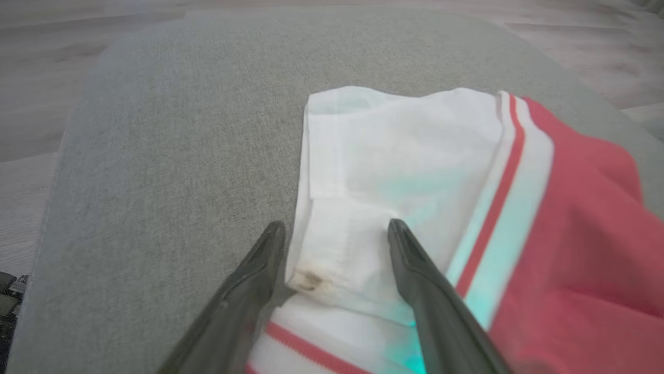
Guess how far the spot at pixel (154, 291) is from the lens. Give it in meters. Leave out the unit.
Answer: 0.109
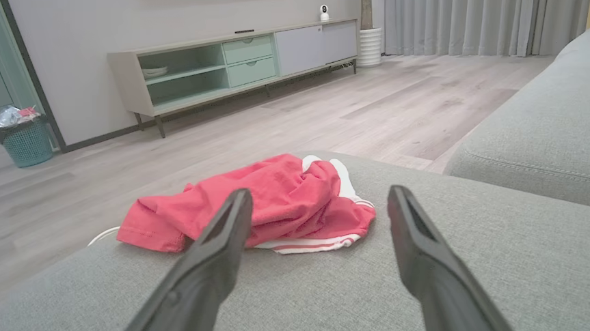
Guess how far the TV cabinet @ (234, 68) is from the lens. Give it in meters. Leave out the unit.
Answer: 2.301
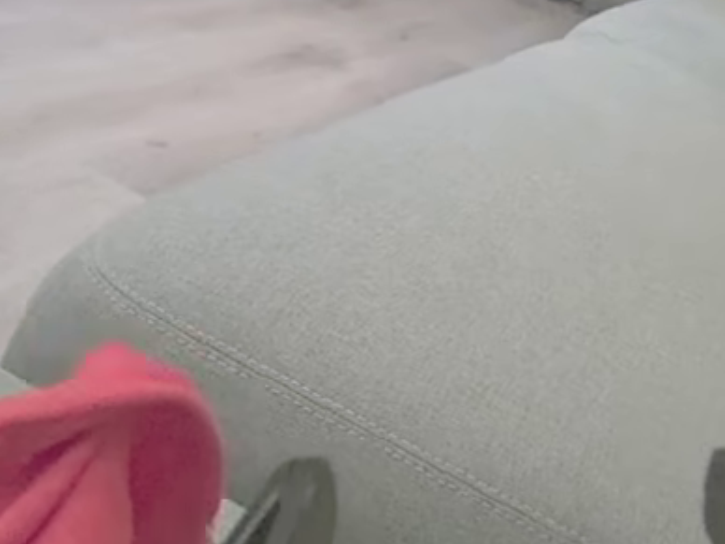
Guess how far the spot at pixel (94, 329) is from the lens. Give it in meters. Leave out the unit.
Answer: 0.522
